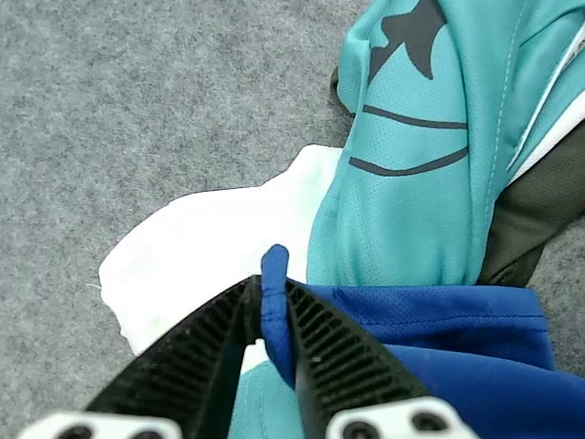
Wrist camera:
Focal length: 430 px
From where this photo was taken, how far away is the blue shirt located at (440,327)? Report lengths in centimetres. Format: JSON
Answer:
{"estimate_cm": 15.4}
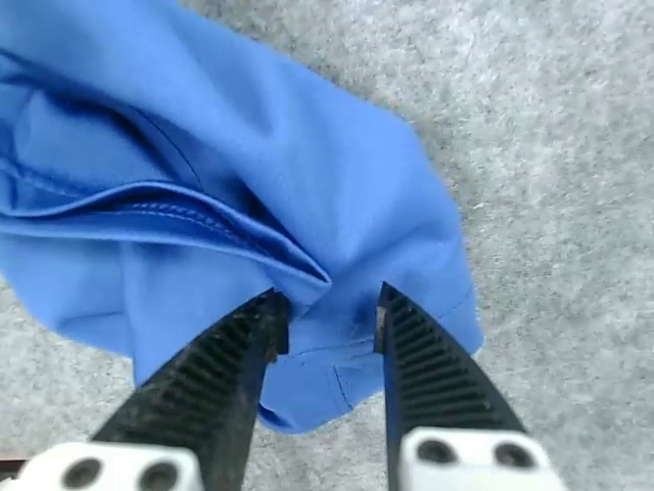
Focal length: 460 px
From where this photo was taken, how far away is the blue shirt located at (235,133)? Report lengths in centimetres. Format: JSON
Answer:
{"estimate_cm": 11.2}
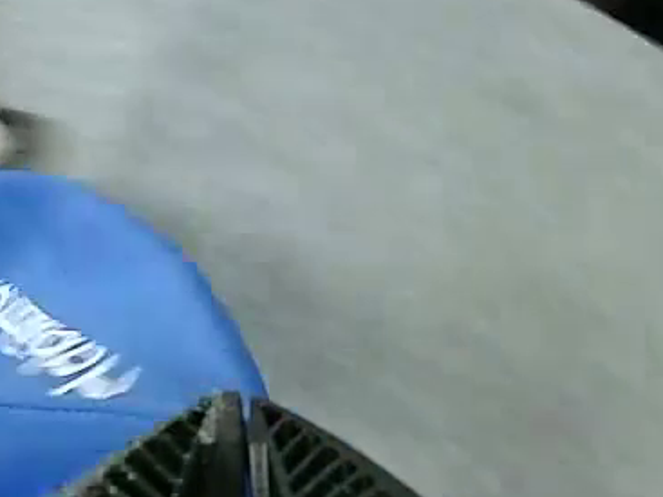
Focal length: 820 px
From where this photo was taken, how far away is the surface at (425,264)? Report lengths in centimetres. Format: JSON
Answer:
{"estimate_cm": 37.0}
